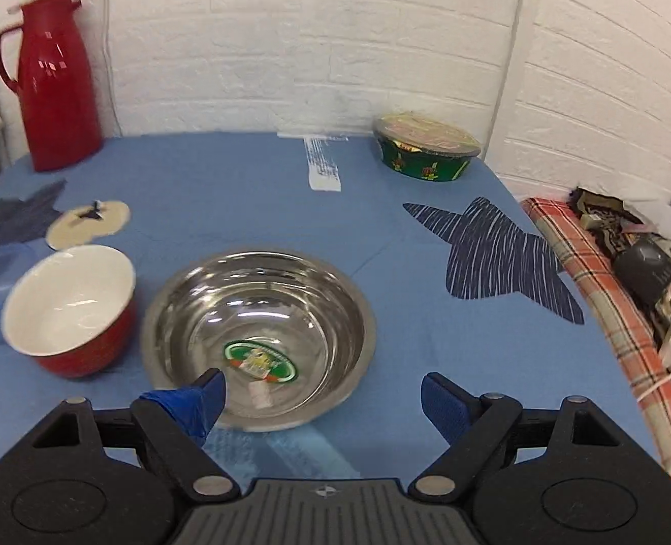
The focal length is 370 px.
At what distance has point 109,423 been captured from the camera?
7.4 cm

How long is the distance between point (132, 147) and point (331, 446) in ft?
1.801

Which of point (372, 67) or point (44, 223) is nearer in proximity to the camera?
point (44, 223)

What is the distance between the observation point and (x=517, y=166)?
65.7cm

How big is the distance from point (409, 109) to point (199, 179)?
1.184 ft

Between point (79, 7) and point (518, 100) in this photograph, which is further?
point (518, 100)

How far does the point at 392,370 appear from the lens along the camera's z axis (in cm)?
26.2

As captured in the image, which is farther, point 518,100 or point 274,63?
point 518,100

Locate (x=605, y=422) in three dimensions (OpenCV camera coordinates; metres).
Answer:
(0.065, 0.035, 0.068)

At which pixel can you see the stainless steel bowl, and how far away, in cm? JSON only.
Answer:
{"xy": [259, 333], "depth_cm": 25.3}

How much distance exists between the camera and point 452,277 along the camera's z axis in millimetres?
347

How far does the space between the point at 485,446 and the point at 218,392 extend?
0.092m

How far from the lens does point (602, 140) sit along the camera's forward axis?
611mm

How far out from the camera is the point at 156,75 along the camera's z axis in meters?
0.514

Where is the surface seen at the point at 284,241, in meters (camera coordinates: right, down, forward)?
(-0.049, -0.031, 0.365)

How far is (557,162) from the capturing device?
64.8 cm

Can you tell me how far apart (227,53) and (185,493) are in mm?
611

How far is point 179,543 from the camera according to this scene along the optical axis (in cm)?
3.9

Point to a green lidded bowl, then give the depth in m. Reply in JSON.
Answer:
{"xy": [427, 148], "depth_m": 0.468}
